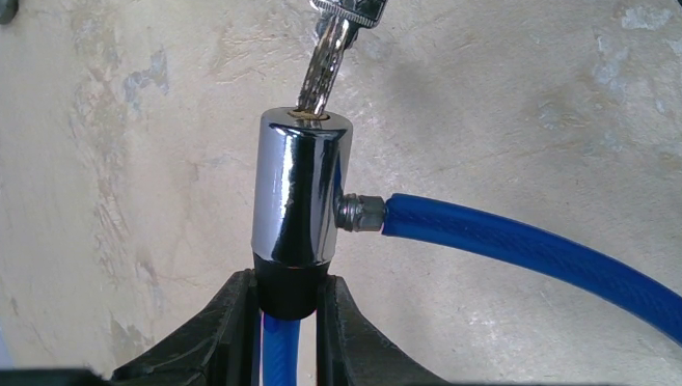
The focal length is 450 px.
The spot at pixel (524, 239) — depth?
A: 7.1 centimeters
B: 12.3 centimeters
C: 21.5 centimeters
B: 12.3 centimeters

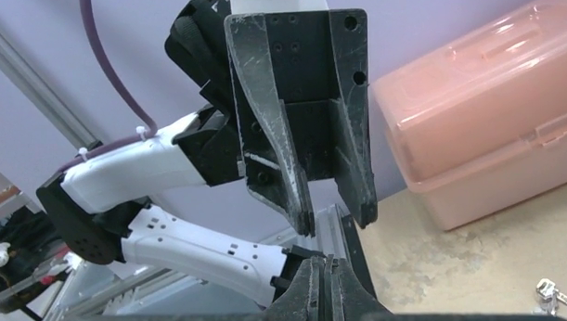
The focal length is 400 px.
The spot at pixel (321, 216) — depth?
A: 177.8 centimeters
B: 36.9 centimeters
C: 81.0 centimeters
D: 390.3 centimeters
C: 81.0 centimeters

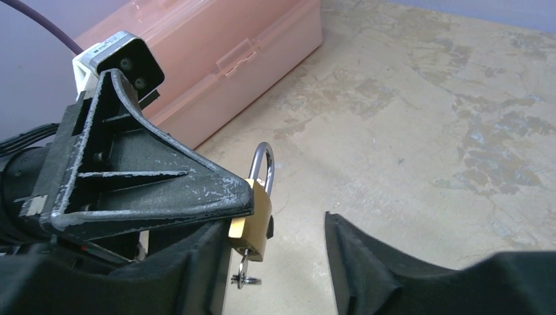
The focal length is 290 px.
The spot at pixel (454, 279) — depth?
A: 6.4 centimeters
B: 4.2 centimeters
B: 4.2 centimeters

